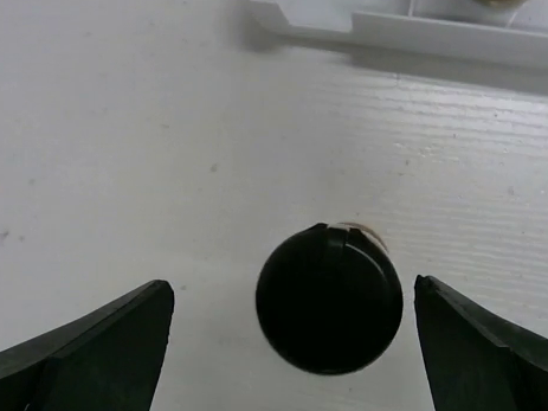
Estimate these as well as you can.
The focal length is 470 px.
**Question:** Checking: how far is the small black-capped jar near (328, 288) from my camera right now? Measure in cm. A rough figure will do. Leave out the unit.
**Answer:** 12

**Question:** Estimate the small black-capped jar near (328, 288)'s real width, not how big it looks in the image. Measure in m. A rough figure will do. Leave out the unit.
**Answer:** 0.04

